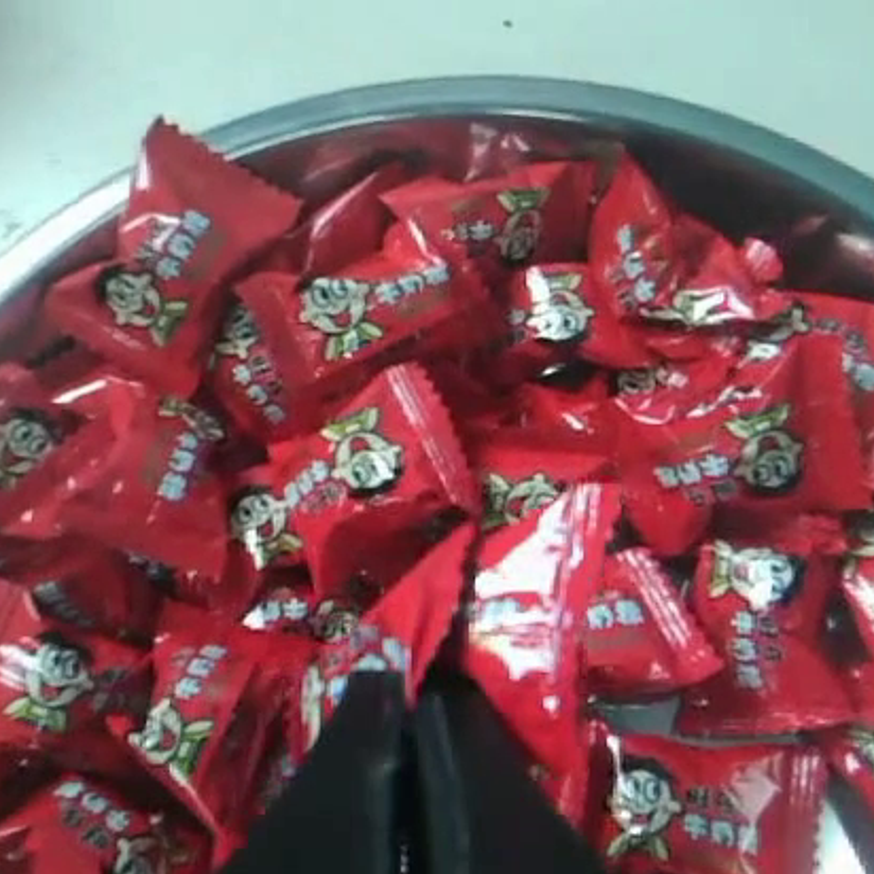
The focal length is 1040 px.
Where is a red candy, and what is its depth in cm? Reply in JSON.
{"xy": [722, 817], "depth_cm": 17.2}
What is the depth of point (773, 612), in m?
0.18
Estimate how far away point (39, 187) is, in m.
0.24
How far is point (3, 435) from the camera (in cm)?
19.0
